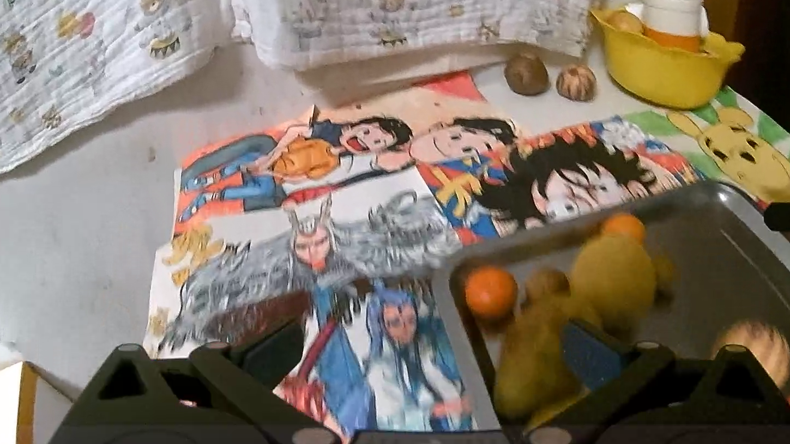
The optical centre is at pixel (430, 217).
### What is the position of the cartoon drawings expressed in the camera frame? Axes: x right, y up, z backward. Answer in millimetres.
(-82, -13, -321)

